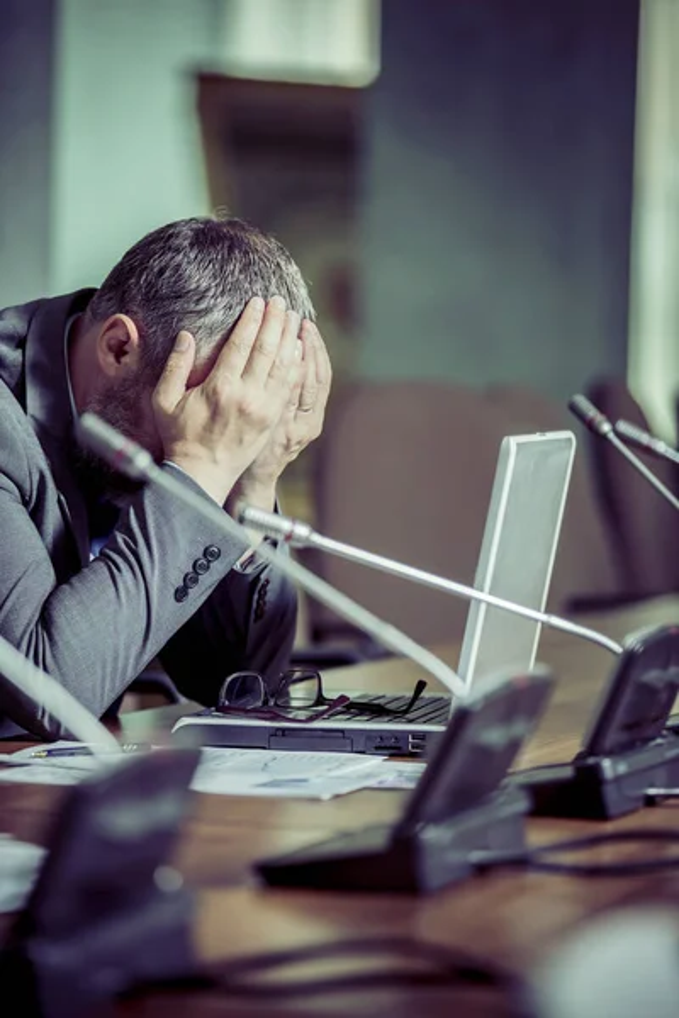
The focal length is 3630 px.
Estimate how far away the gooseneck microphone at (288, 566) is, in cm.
336.5
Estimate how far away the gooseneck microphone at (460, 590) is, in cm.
344.5
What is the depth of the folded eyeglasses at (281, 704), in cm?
385.2
